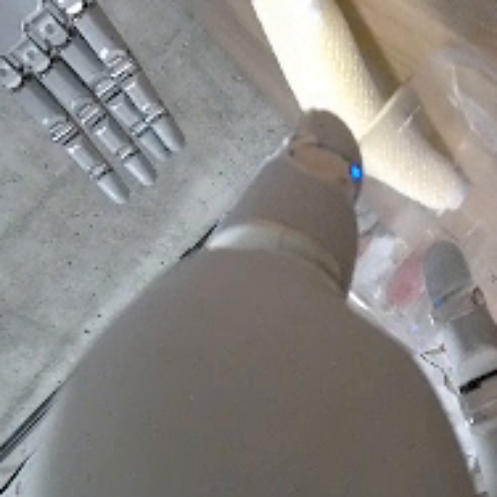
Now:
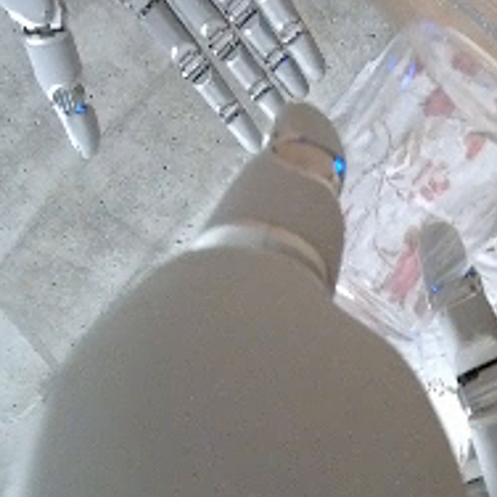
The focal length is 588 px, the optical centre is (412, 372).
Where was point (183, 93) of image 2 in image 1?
[82, 190]
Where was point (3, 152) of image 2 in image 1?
out of view
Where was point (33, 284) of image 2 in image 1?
out of view
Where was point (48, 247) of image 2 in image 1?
out of view
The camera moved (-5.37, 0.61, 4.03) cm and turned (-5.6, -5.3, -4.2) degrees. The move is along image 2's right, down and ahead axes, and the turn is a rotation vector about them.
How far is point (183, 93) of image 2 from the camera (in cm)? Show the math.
Same point in image 1: (82, 190)
Lens distortion: small, but non-square pixels can throw off triangulation
Estimated depth ≈ 84.8 cm
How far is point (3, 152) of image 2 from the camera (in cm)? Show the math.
Same point in image 1: out of view, so can't triangulate
Estimated depth ≈ 79.0 cm
